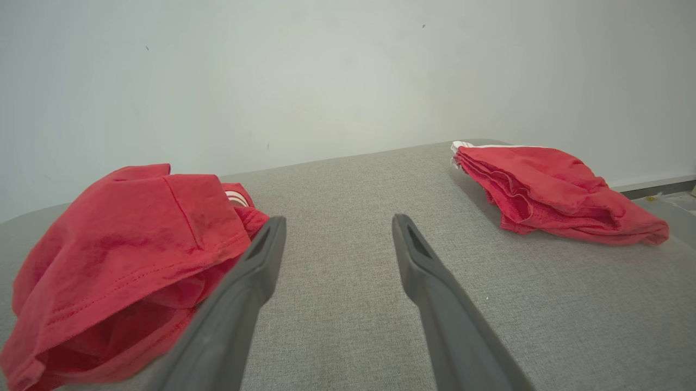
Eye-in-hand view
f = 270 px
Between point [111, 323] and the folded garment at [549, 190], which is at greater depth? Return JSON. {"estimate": "folded garment at [549, 190]"}
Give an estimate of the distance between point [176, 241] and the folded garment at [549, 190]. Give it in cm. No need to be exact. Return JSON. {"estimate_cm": 32}
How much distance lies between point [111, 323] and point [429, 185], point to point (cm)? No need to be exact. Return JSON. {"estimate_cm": 34}
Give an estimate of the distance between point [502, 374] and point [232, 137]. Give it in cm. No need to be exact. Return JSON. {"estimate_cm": 68}
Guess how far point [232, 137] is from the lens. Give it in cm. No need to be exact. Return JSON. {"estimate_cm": 62}
